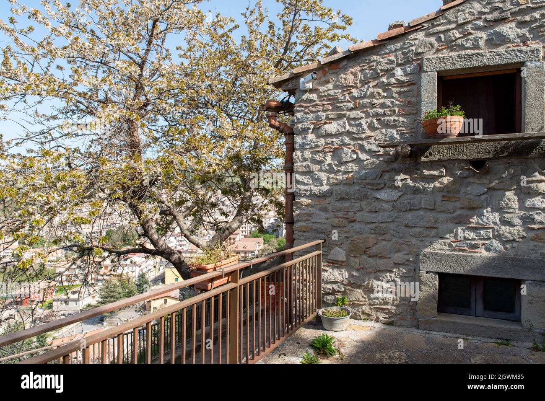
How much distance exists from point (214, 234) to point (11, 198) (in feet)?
17.2

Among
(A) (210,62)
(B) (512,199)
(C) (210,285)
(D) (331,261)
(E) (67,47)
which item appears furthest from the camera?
(A) (210,62)

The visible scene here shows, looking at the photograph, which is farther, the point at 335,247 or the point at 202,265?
the point at 335,247

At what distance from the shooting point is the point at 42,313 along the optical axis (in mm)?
6645

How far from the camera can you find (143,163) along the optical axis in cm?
632

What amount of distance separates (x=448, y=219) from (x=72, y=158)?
5.87 m

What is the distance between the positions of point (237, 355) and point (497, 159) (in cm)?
310

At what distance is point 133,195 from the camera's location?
6.62m

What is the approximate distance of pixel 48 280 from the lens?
22.7 ft

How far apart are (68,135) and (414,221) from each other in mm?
5938

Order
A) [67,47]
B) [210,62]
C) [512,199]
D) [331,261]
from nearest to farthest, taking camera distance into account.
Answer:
[512,199] < [331,261] < [67,47] < [210,62]

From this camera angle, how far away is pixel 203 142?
7289mm

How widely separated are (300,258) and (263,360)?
3.30ft

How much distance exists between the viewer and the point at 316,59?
1016cm

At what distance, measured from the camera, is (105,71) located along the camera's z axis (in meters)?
7.23

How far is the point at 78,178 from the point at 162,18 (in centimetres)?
480

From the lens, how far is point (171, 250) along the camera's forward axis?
8.51 metres

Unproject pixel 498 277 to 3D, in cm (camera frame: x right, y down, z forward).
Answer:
(229, 78, 337)

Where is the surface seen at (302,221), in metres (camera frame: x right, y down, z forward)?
(0.36, 0.25, 4.09)

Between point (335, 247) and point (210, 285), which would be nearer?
point (210, 285)

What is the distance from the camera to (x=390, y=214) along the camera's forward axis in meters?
3.71

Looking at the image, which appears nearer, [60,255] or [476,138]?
[476,138]

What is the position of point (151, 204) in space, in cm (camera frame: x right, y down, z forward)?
(-246, 8, 675)
